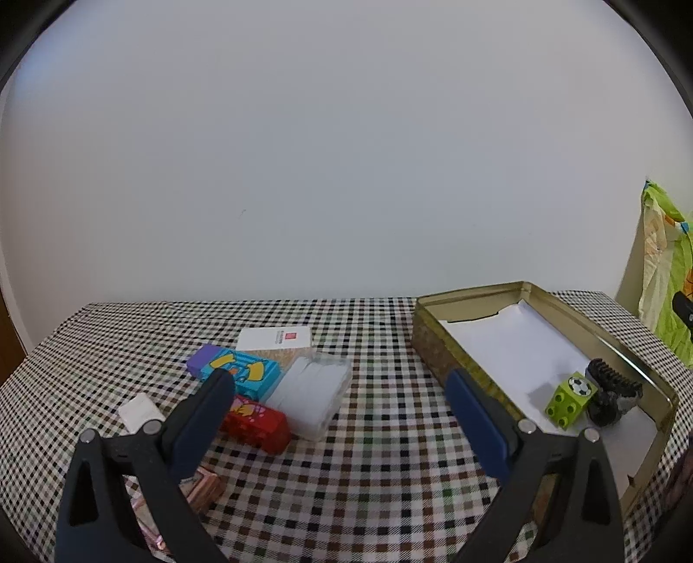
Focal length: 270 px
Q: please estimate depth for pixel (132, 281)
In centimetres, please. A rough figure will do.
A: 36 centimetres from the camera.
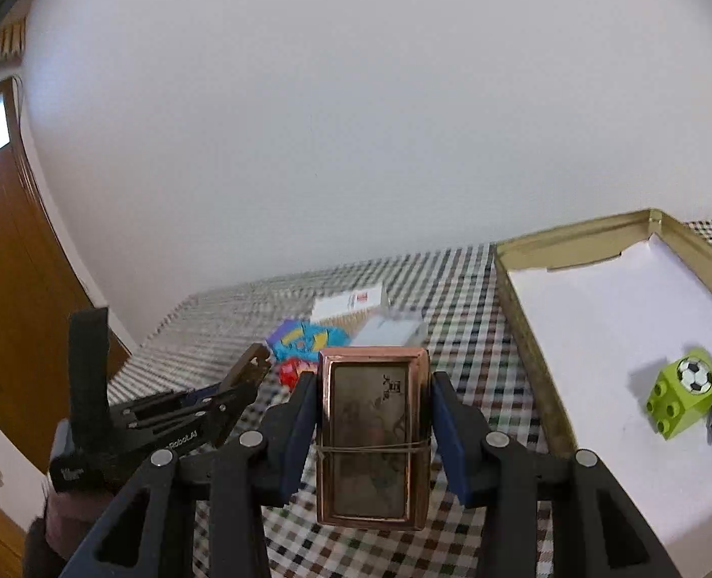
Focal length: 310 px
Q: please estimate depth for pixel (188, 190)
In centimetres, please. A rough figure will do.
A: 55 centimetres from the camera.
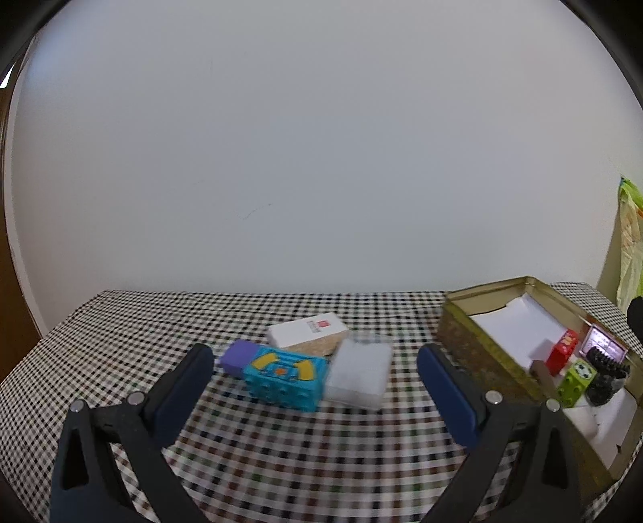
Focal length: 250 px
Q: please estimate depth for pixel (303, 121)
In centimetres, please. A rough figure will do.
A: 27 centimetres from the camera.
